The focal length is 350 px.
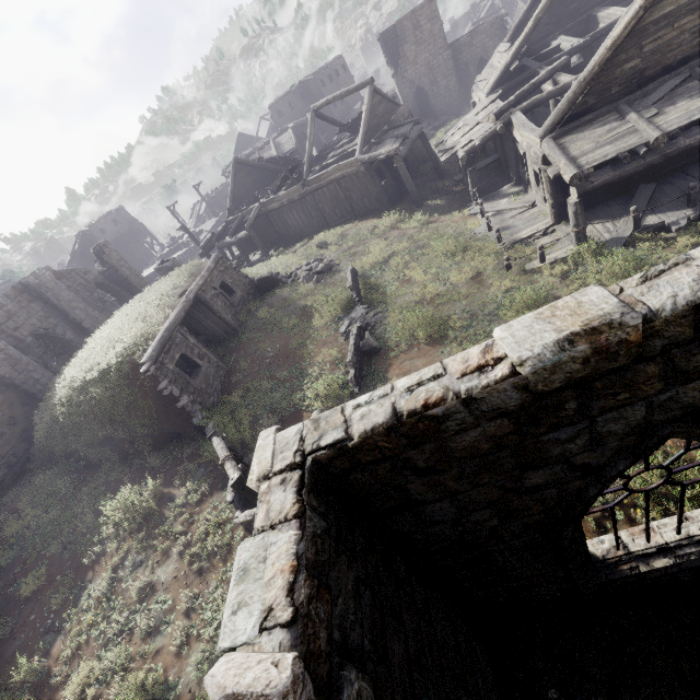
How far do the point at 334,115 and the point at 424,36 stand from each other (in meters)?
14.9

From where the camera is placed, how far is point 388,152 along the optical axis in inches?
773

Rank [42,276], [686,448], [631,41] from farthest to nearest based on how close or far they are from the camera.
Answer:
[42,276] > [631,41] > [686,448]

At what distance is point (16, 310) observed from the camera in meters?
15.9

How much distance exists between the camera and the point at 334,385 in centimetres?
1107

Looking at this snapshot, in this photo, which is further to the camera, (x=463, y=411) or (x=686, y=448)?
(x=686, y=448)

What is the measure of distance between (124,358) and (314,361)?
6.10m

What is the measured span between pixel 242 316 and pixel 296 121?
35.0m

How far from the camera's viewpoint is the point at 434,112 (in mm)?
39375

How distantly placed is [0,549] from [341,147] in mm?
28987

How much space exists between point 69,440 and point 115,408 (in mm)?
2475

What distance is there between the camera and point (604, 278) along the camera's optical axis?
35.2 ft

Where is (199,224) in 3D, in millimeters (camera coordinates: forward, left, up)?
(64625, 27769, 23124)

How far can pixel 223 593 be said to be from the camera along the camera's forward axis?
298 inches

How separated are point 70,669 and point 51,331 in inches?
585

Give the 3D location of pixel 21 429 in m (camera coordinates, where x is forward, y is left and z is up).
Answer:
(14.12, 13.26, -3.20)

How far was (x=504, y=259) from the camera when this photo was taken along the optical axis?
1292cm

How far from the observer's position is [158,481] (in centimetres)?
1034

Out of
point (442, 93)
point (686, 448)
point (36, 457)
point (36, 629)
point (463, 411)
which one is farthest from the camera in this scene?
point (442, 93)

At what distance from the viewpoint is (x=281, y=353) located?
13.9 m

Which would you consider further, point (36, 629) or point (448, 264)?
point (448, 264)

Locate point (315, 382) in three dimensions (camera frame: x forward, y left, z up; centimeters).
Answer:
(1098, 108, -101)

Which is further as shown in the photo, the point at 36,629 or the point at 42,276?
the point at 42,276
